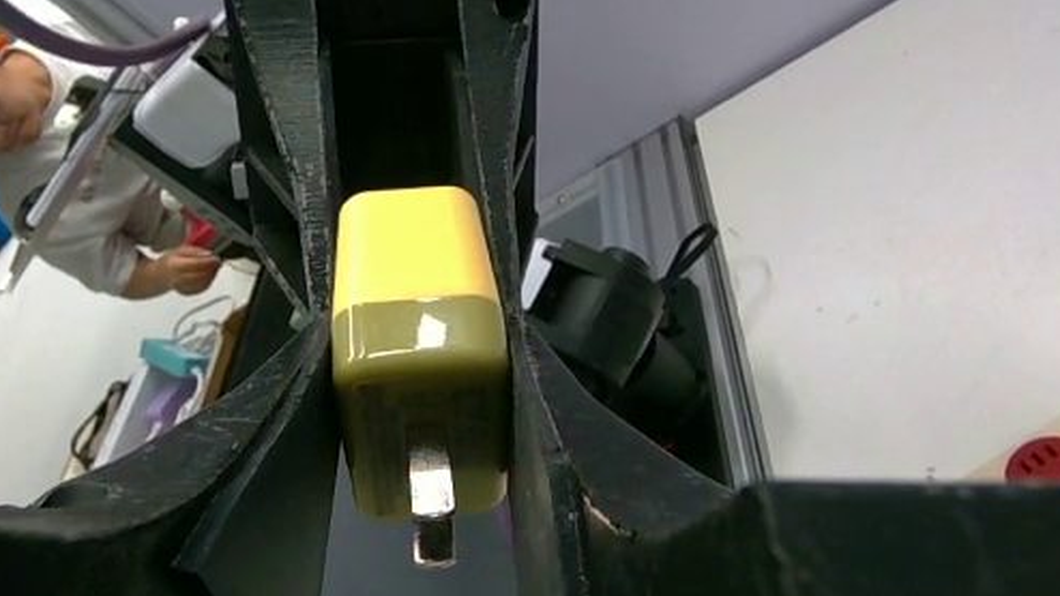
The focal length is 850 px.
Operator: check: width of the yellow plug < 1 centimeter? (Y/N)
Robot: N
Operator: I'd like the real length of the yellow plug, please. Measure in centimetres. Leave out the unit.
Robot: 6.1
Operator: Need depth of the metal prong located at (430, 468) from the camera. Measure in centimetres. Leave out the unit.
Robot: 12.6
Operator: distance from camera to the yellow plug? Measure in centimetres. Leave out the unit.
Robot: 12.0
